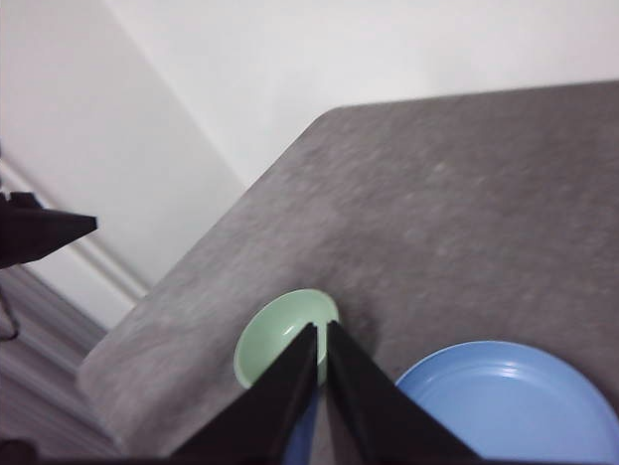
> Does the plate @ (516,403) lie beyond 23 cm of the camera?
Yep.
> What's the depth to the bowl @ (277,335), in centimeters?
58 cm.
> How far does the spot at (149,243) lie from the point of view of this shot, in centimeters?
139 cm.
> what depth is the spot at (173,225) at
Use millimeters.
1422 mm.
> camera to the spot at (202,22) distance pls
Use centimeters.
111 cm.
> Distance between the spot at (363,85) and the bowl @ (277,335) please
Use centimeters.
59 cm.
